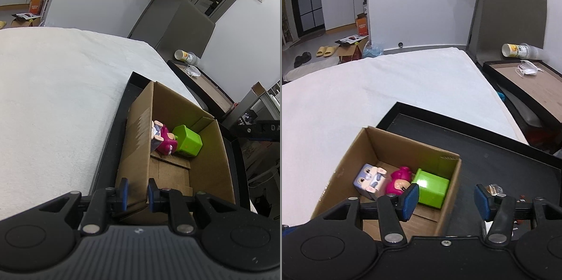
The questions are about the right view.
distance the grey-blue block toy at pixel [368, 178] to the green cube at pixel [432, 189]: 10.2 centimetres.
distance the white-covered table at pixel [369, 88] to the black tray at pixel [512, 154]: 42.0 centimetres.
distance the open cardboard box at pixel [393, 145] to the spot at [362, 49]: 142.6 centimetres.
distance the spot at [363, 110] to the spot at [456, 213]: 33.1 centimetres.
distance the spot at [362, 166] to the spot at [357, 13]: 266.5 centimetres.
